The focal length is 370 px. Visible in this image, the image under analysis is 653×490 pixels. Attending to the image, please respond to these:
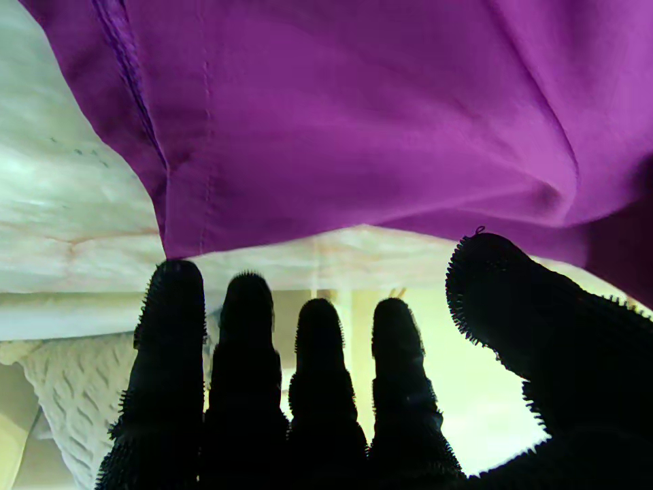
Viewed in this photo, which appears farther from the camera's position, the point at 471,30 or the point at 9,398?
the point at 9,398

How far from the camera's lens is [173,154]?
0.110m

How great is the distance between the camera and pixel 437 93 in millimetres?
91

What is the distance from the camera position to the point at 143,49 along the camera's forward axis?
81 mm

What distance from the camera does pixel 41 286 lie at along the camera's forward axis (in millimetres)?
336

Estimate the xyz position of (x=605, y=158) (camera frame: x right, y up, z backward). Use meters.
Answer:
(0.088, 0.027, -0.116)

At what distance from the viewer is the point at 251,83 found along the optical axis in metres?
0.088

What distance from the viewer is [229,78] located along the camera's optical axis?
0.288 feet

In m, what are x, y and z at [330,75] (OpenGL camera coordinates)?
(0.001, 0.039, -0.087)

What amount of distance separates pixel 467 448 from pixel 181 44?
17.11 inches

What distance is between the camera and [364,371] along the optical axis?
0.398 m

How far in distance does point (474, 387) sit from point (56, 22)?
44.3 centimetres

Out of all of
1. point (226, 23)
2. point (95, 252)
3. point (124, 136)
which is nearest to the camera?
point (226, 23)

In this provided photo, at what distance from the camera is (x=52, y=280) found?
1.020ft

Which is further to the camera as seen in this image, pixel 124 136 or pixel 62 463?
pixel 62 463

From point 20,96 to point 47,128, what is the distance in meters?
0.015

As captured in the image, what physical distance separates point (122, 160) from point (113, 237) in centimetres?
9.7

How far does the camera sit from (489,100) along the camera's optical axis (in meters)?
0.092

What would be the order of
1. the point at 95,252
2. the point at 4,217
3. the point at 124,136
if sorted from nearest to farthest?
the point at 124,136 → the point at 4,217 → the point at 95,252

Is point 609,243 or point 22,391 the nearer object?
point 609,243

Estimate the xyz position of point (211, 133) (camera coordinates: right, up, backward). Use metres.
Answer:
(-0.031, 0.030, -0.102)

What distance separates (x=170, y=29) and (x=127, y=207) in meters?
0.110

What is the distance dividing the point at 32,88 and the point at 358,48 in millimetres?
82
